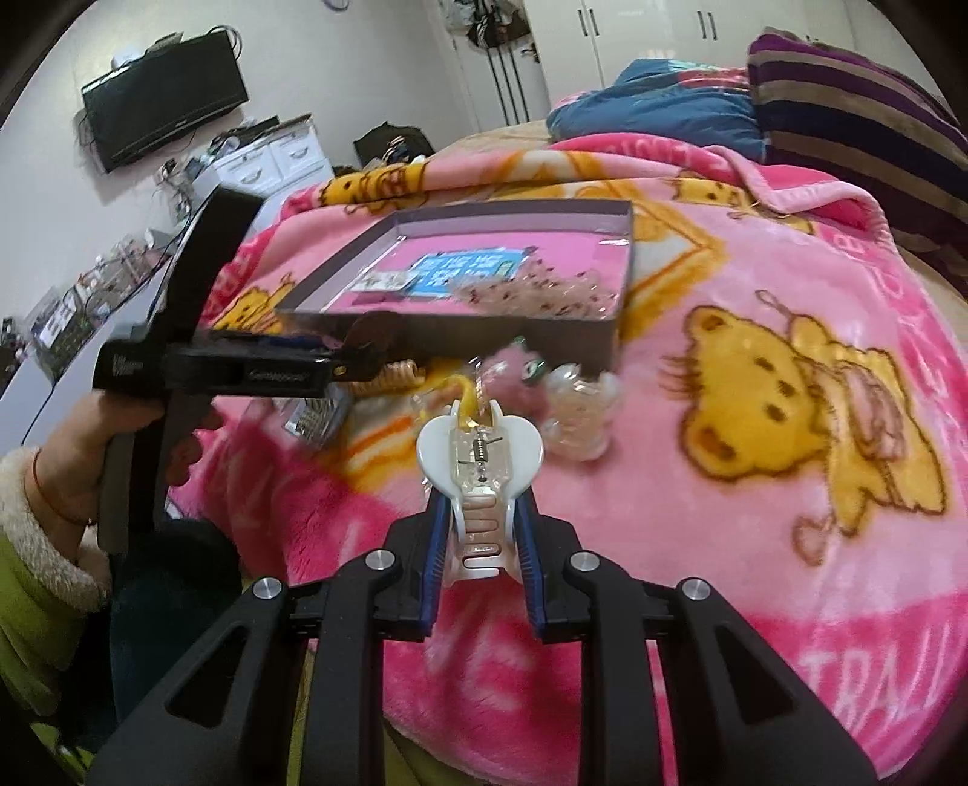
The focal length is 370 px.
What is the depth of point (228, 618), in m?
0.050
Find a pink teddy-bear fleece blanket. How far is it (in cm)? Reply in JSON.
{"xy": [788, 454], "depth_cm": 14.2}
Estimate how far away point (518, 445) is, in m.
0.119
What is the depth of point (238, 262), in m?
0.471
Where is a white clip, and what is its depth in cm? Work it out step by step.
Pixel: (482, 468)
Edges: (478, 426), (487, 577)
Size in the image = √((487 - 478)² + (577 - 426)²) = 151 px
Real size ≈ 5.0 cm
Depth = focal length × real size / size in the image = 370 × 5.0 / 151 = 12.3 cm
